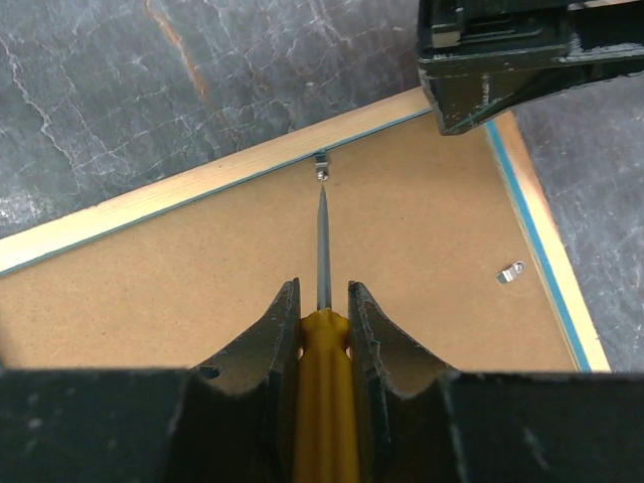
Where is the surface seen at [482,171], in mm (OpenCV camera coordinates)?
(104, -45, 278)

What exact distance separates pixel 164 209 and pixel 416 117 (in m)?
0.160

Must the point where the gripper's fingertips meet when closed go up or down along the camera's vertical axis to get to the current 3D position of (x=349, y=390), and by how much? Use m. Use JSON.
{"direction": "down", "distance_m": 0.018}

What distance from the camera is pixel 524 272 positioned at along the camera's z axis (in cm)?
28.1

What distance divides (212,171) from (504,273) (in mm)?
189

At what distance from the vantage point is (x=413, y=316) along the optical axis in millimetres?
264

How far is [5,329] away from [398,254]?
0.706 feet

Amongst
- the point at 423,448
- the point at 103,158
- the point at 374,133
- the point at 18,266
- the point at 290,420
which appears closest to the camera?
the point at 423,448

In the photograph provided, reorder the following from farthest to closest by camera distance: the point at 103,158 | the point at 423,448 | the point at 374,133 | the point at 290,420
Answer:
the point at 374,133 → the point at 103,158 → the point at 290,420 → the point at 423,448

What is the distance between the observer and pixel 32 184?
23.5cm

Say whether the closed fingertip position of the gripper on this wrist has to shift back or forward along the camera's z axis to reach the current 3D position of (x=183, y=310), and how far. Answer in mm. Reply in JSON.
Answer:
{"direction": "forward", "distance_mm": 92}

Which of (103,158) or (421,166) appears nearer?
(103,158)

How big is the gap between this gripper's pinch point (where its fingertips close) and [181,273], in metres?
0.122

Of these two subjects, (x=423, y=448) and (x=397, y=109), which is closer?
(x=423, y=448)

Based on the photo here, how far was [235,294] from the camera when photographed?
0.248 metres

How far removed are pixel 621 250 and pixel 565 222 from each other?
0.052m

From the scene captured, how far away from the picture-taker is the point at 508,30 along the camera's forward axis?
147 mm

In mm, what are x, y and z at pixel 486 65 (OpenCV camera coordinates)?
(59, -63, 154)

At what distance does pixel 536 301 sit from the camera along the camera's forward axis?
0.283 m

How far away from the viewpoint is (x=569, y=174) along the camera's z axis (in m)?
0.303

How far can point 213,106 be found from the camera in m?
0.256

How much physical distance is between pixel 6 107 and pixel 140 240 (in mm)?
100

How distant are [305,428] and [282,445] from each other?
0.095 ft

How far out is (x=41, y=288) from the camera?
0.745 ft

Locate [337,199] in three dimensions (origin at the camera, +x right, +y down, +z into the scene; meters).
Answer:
(0.010, -0.025, 0.259)

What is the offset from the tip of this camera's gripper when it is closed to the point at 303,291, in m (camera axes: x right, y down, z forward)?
(-0.013, 0.012, 0.107)

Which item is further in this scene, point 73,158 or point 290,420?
point 73,158
